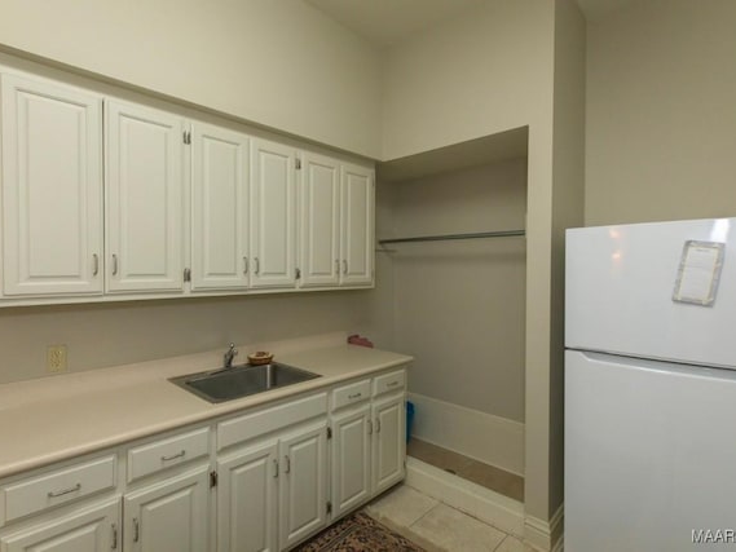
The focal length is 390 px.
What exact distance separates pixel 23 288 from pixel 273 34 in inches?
71.9

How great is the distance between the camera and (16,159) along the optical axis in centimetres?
143

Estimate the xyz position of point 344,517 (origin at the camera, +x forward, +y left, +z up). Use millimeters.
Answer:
(2309, 139, -1438)

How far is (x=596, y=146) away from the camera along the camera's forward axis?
2546mm

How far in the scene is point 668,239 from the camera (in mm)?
1589

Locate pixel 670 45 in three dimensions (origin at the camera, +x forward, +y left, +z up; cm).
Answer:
(228, -175, 133)

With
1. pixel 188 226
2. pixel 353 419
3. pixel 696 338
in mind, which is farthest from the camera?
pixel 353 419

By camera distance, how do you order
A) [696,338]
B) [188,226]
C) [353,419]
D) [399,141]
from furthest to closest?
1. [399,141]
2. [353,419]
3. [188,226]
4. [696,338]

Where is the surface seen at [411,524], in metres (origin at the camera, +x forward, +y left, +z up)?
(2.31, -0.26, -1.47)

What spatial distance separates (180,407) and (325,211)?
56.0 inches

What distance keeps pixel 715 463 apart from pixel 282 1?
10.0 feet

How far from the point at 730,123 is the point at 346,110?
2173mm

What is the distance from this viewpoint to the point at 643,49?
2369 millimetres

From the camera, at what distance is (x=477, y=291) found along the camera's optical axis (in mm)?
3201

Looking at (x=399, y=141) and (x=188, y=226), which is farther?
(x=399, y=141)

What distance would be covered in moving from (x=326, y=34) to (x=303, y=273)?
158 cm

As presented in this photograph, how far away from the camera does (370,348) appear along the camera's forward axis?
301 cm

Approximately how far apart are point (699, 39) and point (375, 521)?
3.30 meters

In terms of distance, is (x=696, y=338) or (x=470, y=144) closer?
(x=696, y=338)

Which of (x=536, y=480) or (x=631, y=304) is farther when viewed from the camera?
(x=536, y=480)

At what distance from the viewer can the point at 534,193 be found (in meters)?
2.18

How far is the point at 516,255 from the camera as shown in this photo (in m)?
2.99

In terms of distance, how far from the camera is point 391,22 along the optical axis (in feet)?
8.52
